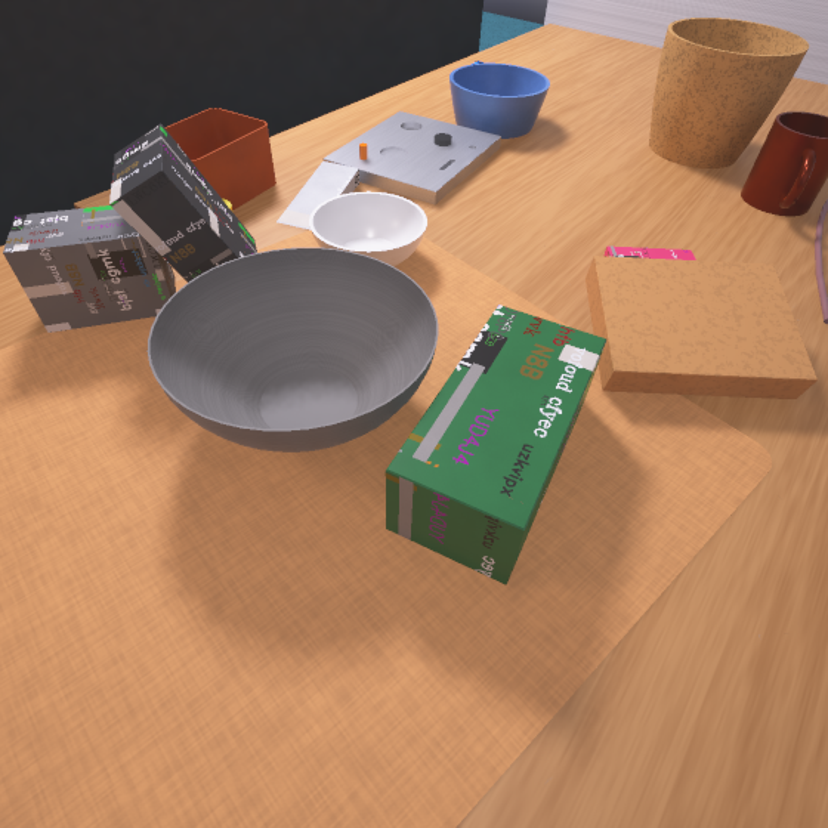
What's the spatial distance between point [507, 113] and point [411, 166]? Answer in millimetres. around 156 millimeters
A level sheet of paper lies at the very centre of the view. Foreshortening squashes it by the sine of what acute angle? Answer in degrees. around 48 degrees
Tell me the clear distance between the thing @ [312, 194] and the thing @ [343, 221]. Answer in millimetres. around 30 millimeters
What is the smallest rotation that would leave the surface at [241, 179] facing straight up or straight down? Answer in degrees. around 90 degrees
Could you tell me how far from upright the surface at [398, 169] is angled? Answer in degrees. around 90 degrees
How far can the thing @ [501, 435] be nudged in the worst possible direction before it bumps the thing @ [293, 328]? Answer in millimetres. around 11 millimeters
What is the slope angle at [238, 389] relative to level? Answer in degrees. around 39 degrees
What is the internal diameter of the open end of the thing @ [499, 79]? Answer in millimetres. around 114 millimeters
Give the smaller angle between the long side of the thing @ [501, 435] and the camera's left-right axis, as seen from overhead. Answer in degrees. around 63 degrees
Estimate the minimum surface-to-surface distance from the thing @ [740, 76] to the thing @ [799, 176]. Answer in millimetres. around 31 millimeters
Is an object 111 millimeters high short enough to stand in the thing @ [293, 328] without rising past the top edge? no
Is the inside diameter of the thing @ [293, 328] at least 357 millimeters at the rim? no
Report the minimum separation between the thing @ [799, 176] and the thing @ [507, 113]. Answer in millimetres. around 246 millimeters
